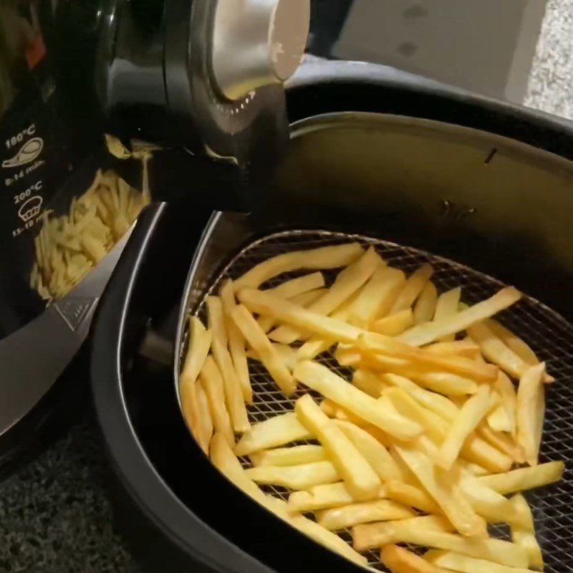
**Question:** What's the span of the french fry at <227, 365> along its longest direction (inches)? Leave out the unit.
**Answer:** 2.7

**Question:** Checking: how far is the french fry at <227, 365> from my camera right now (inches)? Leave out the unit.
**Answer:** 26.9

